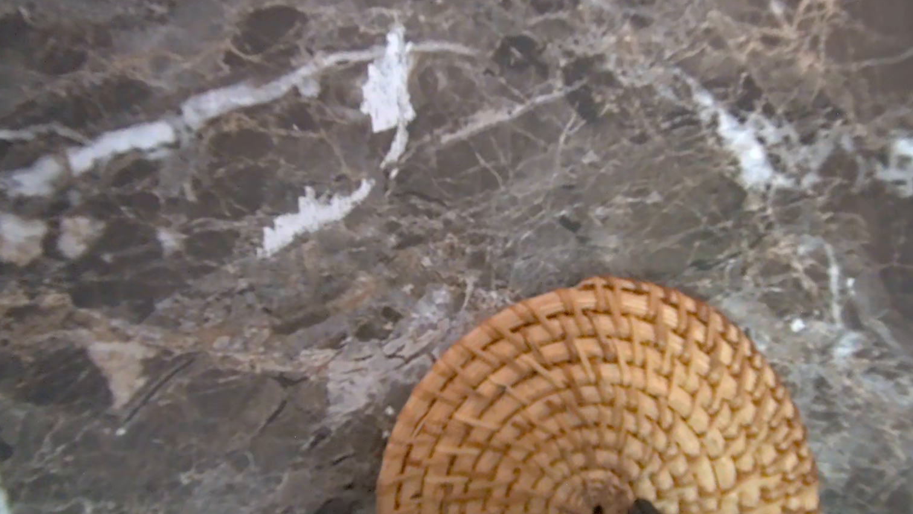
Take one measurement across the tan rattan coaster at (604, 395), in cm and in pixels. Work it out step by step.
True span ≈ 10.2 cm
Edges: (383, 465), (813, 465)
Span in pixels = 813 - 383 = 430 px
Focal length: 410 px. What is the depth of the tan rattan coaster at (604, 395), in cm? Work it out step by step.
Distance = focal length * true span / span in pixels = 410 * 10.2 / 430 = 9.7 cm
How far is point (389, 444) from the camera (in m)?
0.094
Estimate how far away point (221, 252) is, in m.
0.093
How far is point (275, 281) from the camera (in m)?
0.094
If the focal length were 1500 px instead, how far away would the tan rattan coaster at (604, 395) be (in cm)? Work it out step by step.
Distance = focal length * true span / span in pixels = 1500 * 10.2 / 430 = 35.6 cm
